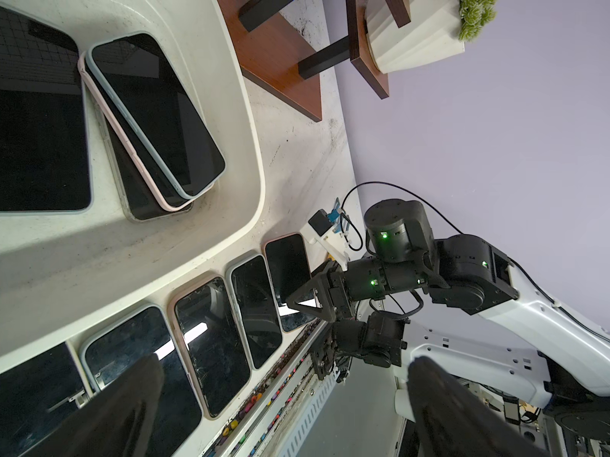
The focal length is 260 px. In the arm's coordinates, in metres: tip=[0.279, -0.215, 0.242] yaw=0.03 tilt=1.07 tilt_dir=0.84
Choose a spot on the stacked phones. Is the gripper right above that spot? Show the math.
Stacked phones: pixel (153, 119)
Spot straight below the gripper: (96, 321)
Offset right in the image ≈ 0.013 m
Offset up in the image ≈ 0.181 m
Image right, in the arm's axes = (cos(yaw), sin(yaw)) = (cos(0.03), sin(0.03)) = (1.000, 0.030)
Image up, in the arm's axes = (-sin(yaw), cos(yaw)) = (-0.030, 1.000)
Move = offset right × image right + offset up × image up = 0.013 × (1.000, 0.030) + 0.181 × (-0.030, 1.000) = (0.008, 0.181) m
Goal = tip + move = (0.279, -0.215) + (0.008, 0.181) = (0.287, -0.034) m
Length of the move = √(0.008² + 0.181²) = 0.181 m
Lined up (within 0.02 m)? 0.181 ≥ 0.02, so no
